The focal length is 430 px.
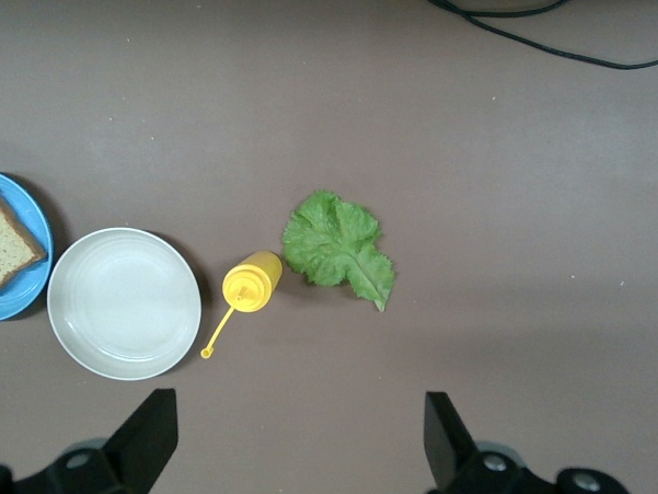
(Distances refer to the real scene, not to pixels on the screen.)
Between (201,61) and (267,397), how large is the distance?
0.443 m

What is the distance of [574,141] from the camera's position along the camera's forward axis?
527 millimetres

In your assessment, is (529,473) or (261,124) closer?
(529,473)

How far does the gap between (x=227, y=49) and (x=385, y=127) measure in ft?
0.721

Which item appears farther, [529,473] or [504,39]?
[504,39]

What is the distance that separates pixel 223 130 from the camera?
0.535 metres

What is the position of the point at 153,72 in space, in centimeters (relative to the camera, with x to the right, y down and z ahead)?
(-22.0, -21.9, 53.0)

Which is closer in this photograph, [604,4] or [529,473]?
[529,473]

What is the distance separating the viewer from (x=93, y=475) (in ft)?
0.331

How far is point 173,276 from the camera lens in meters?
0.549

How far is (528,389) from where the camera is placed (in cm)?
56.3

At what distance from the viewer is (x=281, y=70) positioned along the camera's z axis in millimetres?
526

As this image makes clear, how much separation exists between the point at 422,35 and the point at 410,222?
231mm

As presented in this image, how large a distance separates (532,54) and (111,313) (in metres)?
0.631

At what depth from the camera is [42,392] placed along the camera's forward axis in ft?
1.899

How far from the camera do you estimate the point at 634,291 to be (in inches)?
21.47

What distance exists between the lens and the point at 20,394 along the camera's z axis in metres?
0.580

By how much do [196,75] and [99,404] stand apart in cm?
46.0

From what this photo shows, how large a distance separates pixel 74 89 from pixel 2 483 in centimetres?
56.1

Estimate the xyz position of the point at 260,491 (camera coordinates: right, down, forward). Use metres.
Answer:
(-0.097, 0.341, 0.588)

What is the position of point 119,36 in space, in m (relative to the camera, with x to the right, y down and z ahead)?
(-0.261, -0.262, 0.526)
